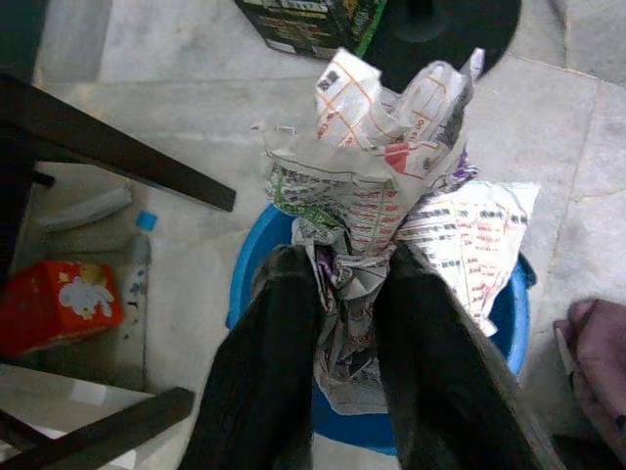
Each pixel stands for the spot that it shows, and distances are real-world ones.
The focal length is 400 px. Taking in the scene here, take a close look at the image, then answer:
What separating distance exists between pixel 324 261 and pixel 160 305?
0.66 meters

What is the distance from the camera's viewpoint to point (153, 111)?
2.317 ft

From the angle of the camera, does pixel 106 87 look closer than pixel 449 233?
No

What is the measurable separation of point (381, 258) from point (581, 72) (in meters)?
0.64

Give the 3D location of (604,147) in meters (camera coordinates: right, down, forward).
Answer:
(0.396, -0.118, 0.536)

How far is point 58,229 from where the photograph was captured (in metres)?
0.77

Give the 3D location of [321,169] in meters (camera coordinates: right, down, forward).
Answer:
(0.001, -0.011, 0.067)

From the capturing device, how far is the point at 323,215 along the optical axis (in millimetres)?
78

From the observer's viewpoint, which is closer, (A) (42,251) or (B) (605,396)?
(B) (605,396)

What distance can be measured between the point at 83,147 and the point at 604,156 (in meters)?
0.63

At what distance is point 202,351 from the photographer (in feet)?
2.13

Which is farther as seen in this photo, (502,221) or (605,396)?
(605,396)

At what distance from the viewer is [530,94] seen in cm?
56.0

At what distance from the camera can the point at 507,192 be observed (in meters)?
0.11

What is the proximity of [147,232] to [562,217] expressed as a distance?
0.65 m

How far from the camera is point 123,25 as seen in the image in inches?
29.07

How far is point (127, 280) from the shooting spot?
70.0cm
